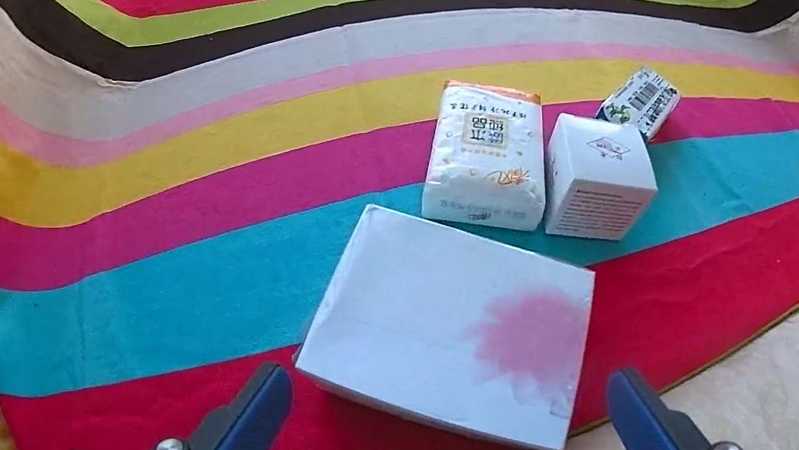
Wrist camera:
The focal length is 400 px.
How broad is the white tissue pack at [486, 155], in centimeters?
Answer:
It measures about 4.9 cm.
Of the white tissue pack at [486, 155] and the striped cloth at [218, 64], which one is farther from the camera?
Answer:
The striped cloth is further.
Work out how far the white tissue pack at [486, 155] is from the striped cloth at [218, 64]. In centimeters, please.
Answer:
That's roughly 22.3 cm.
